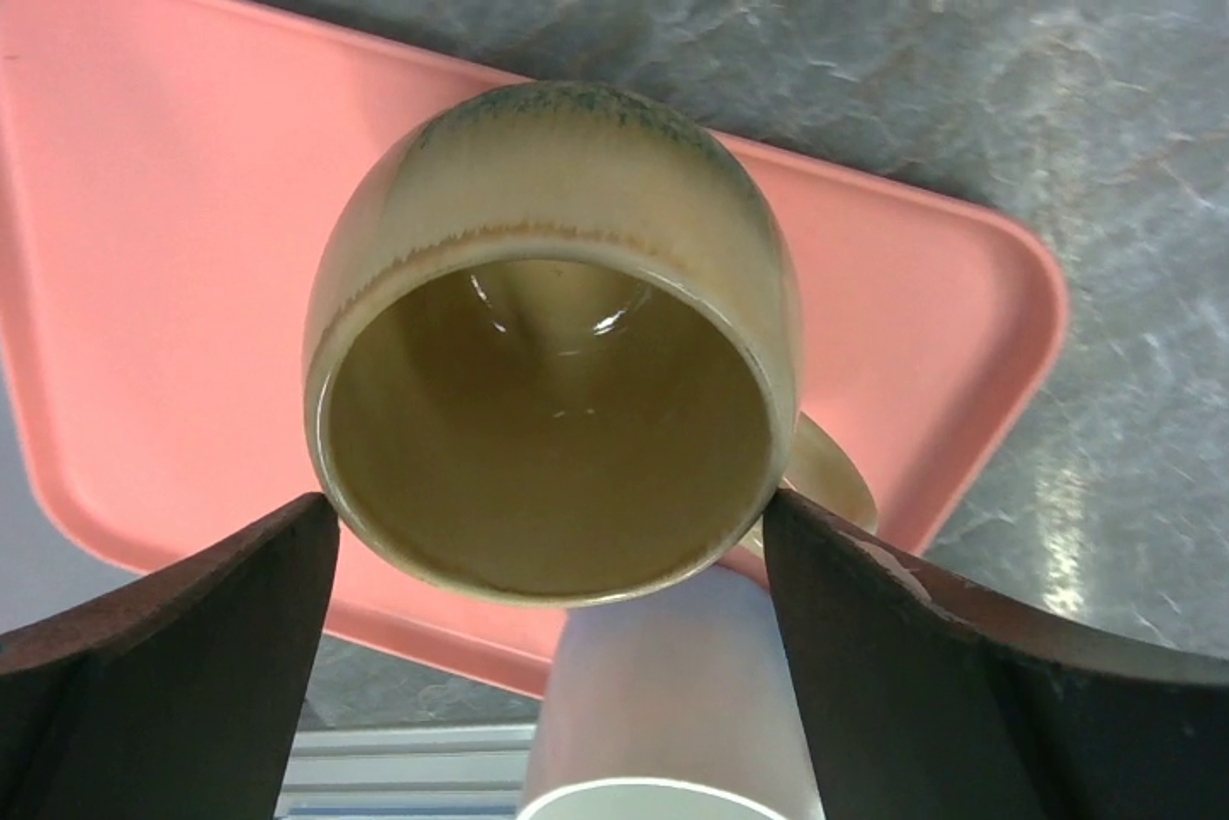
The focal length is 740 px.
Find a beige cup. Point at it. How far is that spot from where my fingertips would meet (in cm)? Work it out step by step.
Where the fingertips would meet: at (546, 505), depth ≈ 14.9 cm
Beige cup: at (562, 434), depth ≈ 17.3 cm
Forward = object depth - fingertip depth = 17.3 - 14.9 = 2.4 cm
Right of the fingertips ≈ 0.3 cm
Down from the fingertips ≈ -1.3 cm
Straight-line distance = √(forward² + right² + down²) = √(2.4² + 0.3² + (-1.3)²) = 2.7 cm
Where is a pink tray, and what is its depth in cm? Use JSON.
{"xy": [174, 127], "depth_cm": 20.7}
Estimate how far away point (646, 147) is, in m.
0.11
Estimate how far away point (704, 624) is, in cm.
22.7
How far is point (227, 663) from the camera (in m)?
0.10
